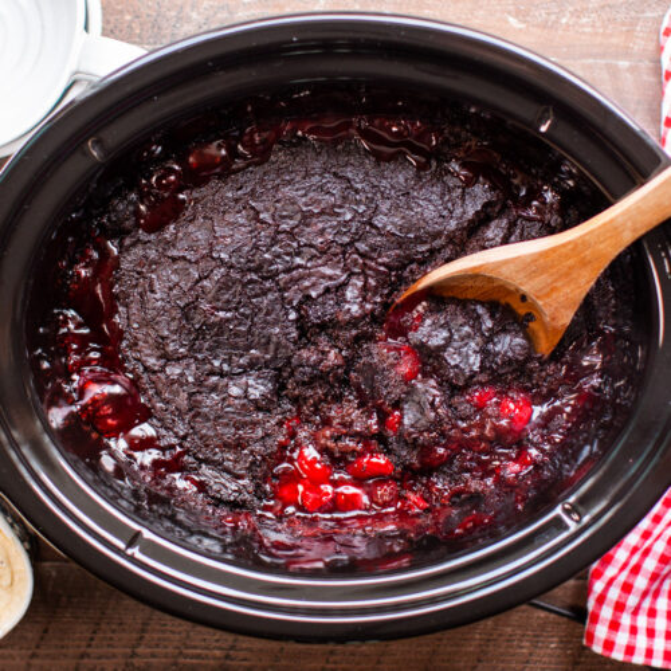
1. What's the actual width across the chocolate cherry dump cake near (312,348)? I need it in inches. Roughly is fine.
10 in
